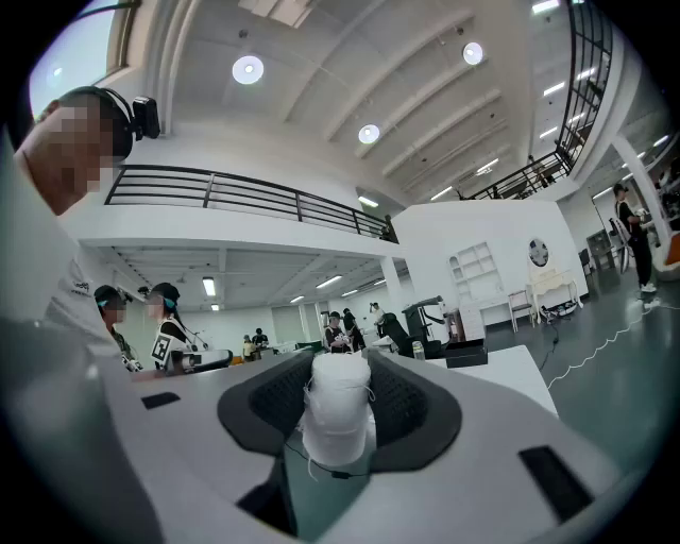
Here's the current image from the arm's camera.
Which one's nearer, the spot at (221, 237) or the spot at (324, 268)?
=> the spot at (221, 237)
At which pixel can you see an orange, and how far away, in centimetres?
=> I can't tell, because I don't see any orange.
Under 100 centimetres from the camera, the spot at (268, 191)?
=> nope
Locate the box with one point.
=> (465, 354)
